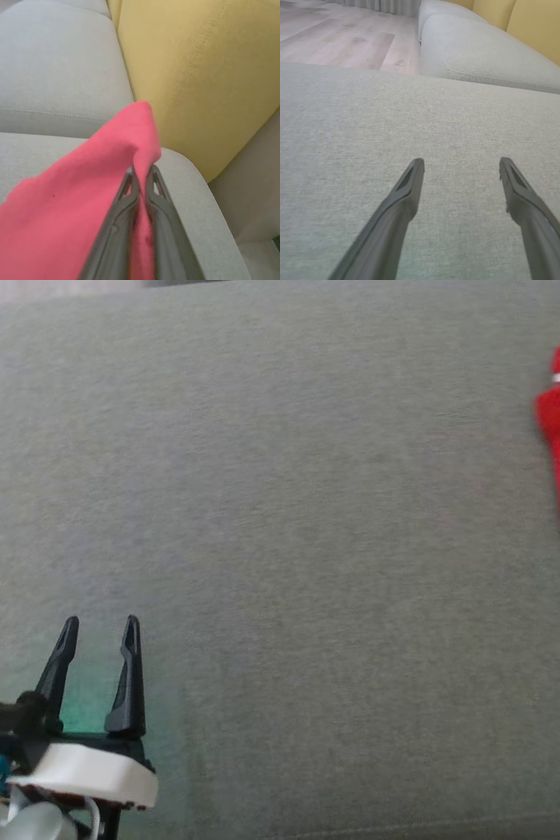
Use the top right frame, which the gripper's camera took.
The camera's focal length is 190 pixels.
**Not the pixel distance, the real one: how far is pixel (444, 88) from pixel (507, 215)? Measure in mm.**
231 mm

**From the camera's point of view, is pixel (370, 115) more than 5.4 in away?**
yep

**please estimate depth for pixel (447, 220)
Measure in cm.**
13.8 cm

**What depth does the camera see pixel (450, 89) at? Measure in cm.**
31.2 cm

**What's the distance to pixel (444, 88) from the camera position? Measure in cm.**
31.5 cm

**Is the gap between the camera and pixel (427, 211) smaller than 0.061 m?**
nope

